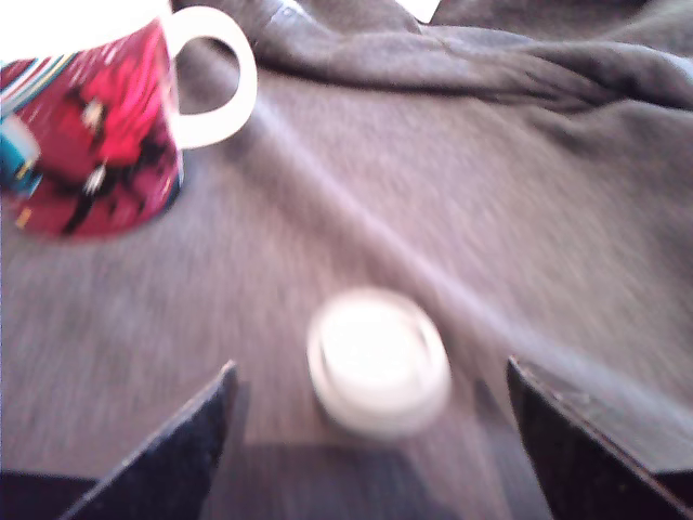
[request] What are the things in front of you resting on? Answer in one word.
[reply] Cloth
[request] Estimate how far the point seen at (91, 147) lies from the surface at (387, 288) in the physical scene. Give it in cm. Number only.
[reply] 10.7
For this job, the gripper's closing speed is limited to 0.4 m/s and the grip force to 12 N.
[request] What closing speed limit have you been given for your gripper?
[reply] 0.4 m/s
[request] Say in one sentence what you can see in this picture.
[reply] A small, round whitish object sits on greyish-brown cloth between two dark gripper fingers, with a colourful red mug at the upper left.
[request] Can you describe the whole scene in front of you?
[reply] Your two dark gripper fingers reach in from the bottom of the view, with a blurry, round, pale object between them. It rests on a greyish-brown cloth that is bunched into folds towards the back. A mug with a white handle and a red, multicoloured design is partly in view at the upper left.
[request] How far does the camera sit from the surface at (387, 288) in cm? Number only.
[reply] 18.2
[request] How far back from the lens is the dark rumpled cloth seen at (519, 216) in cm? Number only.
[reply] 22.2
